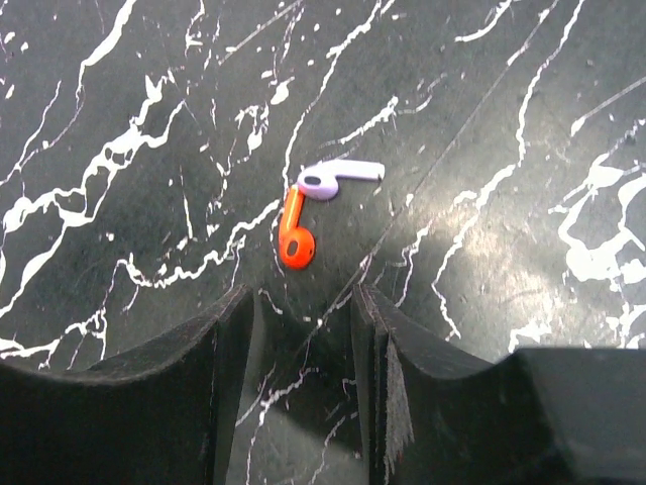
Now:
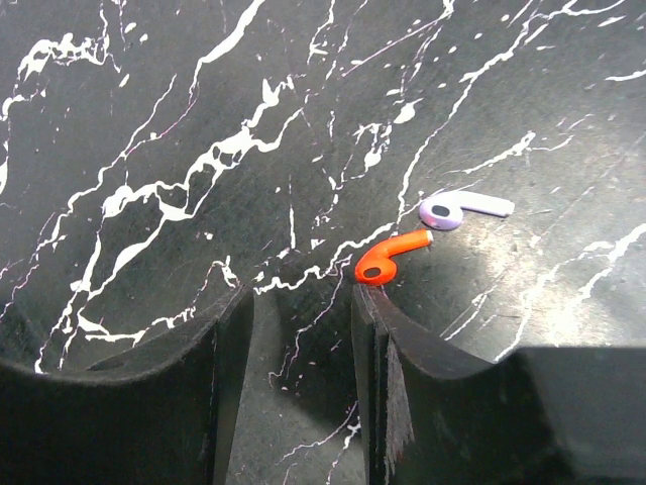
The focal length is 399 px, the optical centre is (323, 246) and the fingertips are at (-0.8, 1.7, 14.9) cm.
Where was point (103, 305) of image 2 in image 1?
[14, 321]
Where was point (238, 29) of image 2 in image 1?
[116, 29]
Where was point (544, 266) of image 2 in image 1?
[420, 221]
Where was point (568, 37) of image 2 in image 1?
[418, 5]
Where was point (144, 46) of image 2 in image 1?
[26, 55]
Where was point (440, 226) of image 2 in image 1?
[319, 197]
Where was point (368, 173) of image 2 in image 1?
[252, 155]
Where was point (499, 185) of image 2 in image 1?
[371, 150]
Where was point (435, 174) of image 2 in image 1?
[313, 148]
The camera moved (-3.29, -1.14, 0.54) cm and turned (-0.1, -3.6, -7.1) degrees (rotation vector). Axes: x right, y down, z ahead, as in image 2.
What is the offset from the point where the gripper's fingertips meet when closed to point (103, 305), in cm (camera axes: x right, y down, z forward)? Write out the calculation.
Same point in image 1: (14, 321)
Lens distortion: small
Corrected for the turn = (14, 321) rotated by (0.1, 3.6, 7.1) degrees = (46, 281)
Shift in x = 46 - 103 = -57 px
Pixels from centre = 46 - 323 = -277 px
Depth = (focal length * move right - pixels from centre * move ahead) / shift = (399 * (-3.29) - (-277) * 0.54) / (-57) = (-1312.71 - (-149.58)) / (-57) = -1163.13 / (-57) = 20.4 cm
Right of the camera ≈ -11.4 cm
Down from the camera ≈ 3.1 cm
From the fingertips = (right, down, depth) - fingertips = (-11.4, 3.1, 20.4) - (-0.8, 1.7, 14.9) = (-10.6, 1.4, 5.5) cm
Would the fingertips close on that exact spot? no
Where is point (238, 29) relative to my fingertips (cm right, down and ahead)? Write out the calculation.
Same point in image 1: (116, 29)
Lens distortion: small
Corrected for the turn = (116, 29) rotated by (0.1, 3.6, 7.1) degrees = (174, 12)
Shift in x = 174 - 238 = -64 px
Pixels from centre = 174 - 323 = -149 px
Depth = (focal length * move right - pixels from centre * move ahead) / shift = (399 * (-3.29) - (-149) * 0.54) / (-64) = (-1312.71 - (-80.46)) / (-64) = -1232.25 / (-64) = 19.3 cm
Right of the camera = (x - centre x) * depth / focal length = (238 - 323) * 19.3 / 399 = -4.1 cm
Down from the camera = (y - centre y) * depth / focal length = (29 - 246) * 19.3 / 399 = -10.5 cm
From the fingertips = (right, down, depth) - fingertips = (-4.1, -10.5, 19.3) - (-0.8, 1.7, 14.9) = (-3.3, -12.2, 4.4) cm
Would the fingertips close on that exact spot? no
